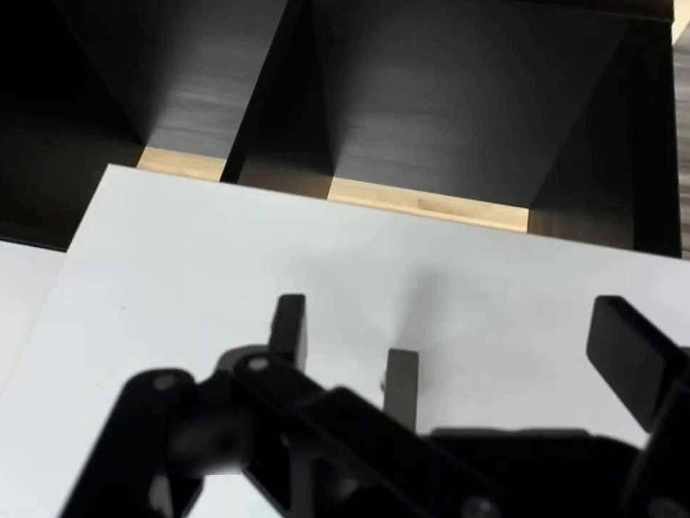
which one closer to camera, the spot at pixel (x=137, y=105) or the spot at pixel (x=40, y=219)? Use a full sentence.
In this photo, of the spot at pixel (x=137, y=105) and the spot at pixel (x=40, y=219), the one closer to the camera is the spot at pixel (x=40, y=219).
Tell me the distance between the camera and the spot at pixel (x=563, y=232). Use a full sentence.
In camera coordinates, the spot at pixel (x=563, y=232) has a depth of 0.648 m.
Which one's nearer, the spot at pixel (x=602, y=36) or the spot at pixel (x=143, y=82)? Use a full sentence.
Of the spot at pixel (x=602, y=36) and the spot at pixel (x=143, y=82), nearest the camera position is the spot at pixel (x=602, y=36).
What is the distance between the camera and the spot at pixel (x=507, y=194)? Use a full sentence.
The camera is separated from the spot at pixel (x=507, y=194) by 0.866 m.
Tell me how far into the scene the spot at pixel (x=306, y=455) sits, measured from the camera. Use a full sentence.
The estimated depth of the spot at pixel (x=306, y=455) from the camera is 0.094 m.
